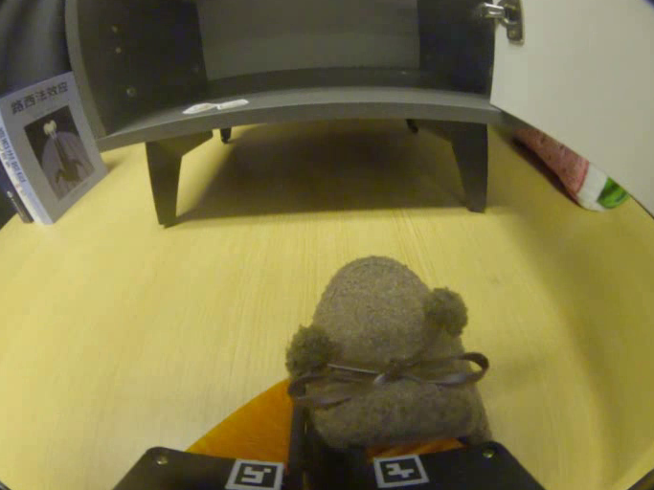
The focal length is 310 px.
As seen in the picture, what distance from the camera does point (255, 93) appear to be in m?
0.259

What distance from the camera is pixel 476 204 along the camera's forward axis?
30.0 centimetres

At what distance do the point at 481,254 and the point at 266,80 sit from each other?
1.059 feet

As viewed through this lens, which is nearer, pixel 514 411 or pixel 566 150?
pixel 514 411

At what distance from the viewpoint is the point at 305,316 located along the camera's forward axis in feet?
0.702

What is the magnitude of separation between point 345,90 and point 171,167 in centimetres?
19.0

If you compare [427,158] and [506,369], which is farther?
[427,158]

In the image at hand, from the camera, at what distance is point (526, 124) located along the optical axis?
205 mm

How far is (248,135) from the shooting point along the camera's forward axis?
50.4 cm

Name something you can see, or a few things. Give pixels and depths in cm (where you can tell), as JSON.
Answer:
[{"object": "book", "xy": [41, 146]}, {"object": "metal hinge", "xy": [507, 13]}, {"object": "shoe cabinet", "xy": [294, 26], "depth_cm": 36.7}, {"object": "small white sticker", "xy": [210, 106], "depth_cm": 22.6}]

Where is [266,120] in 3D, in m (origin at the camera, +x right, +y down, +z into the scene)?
(-0.044, -0.106, 0.211)

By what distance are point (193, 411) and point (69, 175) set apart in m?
0.479

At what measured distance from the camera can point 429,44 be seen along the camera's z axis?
0.346 metres

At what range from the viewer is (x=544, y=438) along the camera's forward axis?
0.120 meters

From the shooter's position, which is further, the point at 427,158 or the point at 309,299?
the point at 427,158

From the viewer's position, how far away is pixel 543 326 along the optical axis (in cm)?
18.9

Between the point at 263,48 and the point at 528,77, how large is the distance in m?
0.400

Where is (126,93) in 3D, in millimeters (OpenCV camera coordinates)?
(-194, -174, 226)
